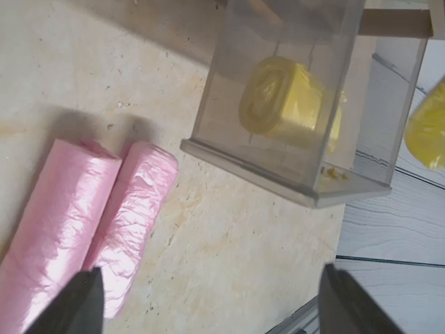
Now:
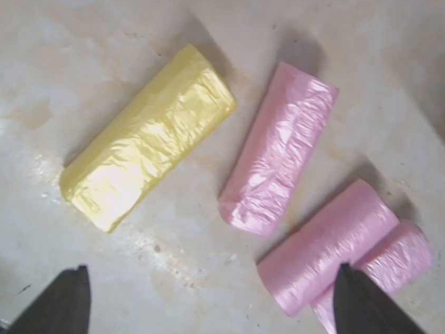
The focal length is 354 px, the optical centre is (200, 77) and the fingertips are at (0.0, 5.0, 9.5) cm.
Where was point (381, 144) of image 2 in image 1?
[68, 80]
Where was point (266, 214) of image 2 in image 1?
out of view
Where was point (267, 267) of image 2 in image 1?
out of view
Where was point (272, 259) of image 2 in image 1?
out of view
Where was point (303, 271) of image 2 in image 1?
[30, 298]
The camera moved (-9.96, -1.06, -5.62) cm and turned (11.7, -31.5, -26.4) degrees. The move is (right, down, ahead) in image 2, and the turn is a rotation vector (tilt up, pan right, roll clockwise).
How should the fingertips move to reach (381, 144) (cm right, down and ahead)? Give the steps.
Match in image 1: (68, 80)
Lens distortion: small
Without the rotation = (68, 80) rotated by (-11.7, 31.5, 26.4) degrees = (258, 138)
Disparity in x = 258 - 381 = -123 px
Pixels from centre = 258 - 200 = 58 px
Depth = (focal length · move right - pixels from centre · move ahead) / disparity = (354 · (-9.96) - 58 · (-5.62)) / (-123) = (-3525.84 - (-325.96)) / (-123) = -3199.88 / (-123) = 26.0 cm
Right of the camera ≈ 13.3 cm
Down from the camera ≈ 4.5 cm
From the fingertips = (right, down, depth) - fingertips = (13.3, 4.5, 26.0) - (0.0, 5.0, 9.5) = (13.3, -0.5, 16.5) cm
Would closing now pinch that exact spot? no
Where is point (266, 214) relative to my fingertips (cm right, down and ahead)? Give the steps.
Match in image 1: out of view, so can't triangulate
Depth ≈ 21.3 cm
Right of the camera ≈ 4.0 cm
Down from the camera ≈ 7.7 cm
From the fingertips = (right, down, depth) - fingertips = (4.0, 7.7, 21.3) - (0.0, 5.0, 9.5) = (4.0, 2.7, 11.8) cm
Would closing now pinch that exact spot? no
